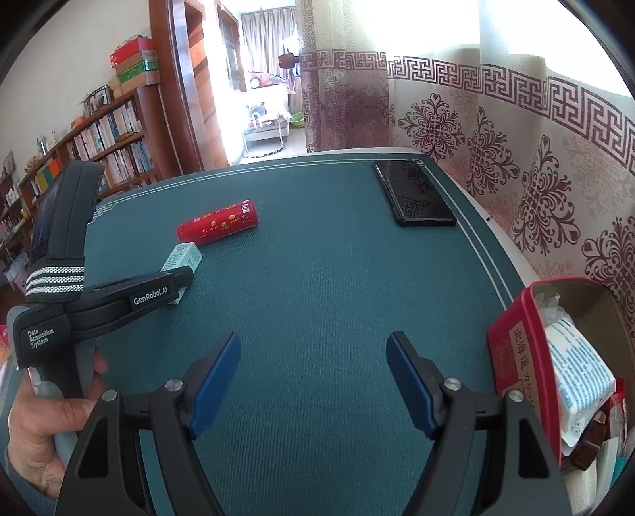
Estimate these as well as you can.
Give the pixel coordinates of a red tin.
(515, 349)
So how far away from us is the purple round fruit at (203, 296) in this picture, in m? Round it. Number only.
Purple round fruit not found
